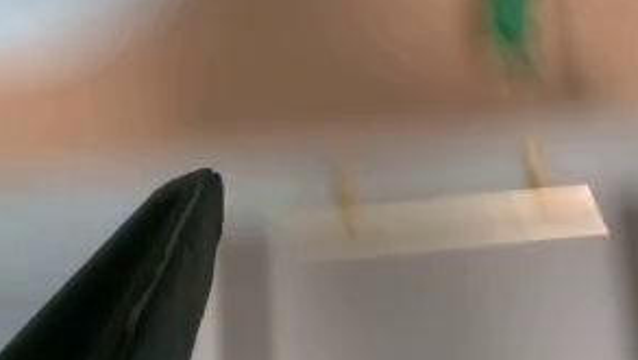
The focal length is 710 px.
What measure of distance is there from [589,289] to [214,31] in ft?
1.548

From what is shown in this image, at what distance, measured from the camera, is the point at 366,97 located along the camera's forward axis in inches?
8.60

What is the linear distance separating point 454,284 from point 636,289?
161 millimetres

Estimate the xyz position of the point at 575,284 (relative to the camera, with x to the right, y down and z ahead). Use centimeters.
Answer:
(22.6, 9.2, 59.8)

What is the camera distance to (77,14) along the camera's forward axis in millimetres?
237

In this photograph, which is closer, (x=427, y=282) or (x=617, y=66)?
(x=617, y=66)

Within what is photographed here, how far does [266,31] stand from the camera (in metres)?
0.230

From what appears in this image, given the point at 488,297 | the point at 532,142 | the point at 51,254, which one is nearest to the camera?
the point at 532,142

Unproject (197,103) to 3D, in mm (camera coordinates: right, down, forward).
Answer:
(-36, -23, 228)

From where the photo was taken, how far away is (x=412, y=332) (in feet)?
2.054

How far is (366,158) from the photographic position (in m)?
0.214

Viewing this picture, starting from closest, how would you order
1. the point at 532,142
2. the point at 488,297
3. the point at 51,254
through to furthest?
the point at 532,142 → the point at 51,254 → the point at 488,297

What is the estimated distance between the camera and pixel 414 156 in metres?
0.211

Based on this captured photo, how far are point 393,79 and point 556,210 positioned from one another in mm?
133

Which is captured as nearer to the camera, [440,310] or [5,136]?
[5,136]

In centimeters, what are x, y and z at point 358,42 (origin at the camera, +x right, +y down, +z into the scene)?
(1.3, -4.2, 22.4)

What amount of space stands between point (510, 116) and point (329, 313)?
0.459m

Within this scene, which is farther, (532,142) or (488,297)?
(488,297)

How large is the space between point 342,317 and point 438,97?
452mm

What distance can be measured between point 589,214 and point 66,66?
0.222 meters

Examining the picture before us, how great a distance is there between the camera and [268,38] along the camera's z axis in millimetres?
229

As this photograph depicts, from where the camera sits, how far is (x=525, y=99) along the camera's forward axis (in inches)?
8.18

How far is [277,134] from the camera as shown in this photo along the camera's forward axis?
221mm
